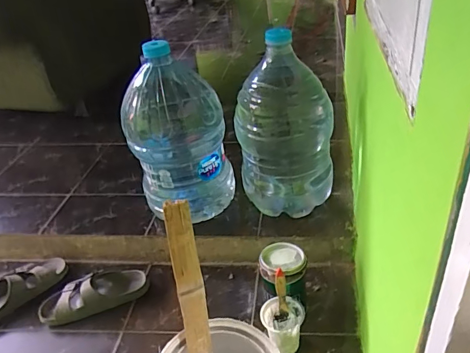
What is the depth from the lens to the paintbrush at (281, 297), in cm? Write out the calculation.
Opposite edges: (279, 268), (283, 320)
Physical span across the line of sight ~ 10.9 cm
Apparent span = sqrt((283 - 279)**2 + (320 - 268)**2) = 52 px
Focal length ~ 410 px
Distance from the camera = focal length * physical span / apparent span = 410 * 10.9 / 52 = 85.9 cm
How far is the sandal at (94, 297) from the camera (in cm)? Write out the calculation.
Opposite edges: (38, 315), (146, 274)
Physical span across the line of sight ~ 28.7 cm
Apparent span = sqrt((146 - 38)**2 + (315 - 274)**2) = 116 px
Distance from the camera = focal length * physical span / apparent span = 410 * 28.7 / 116 = 101.4 cm
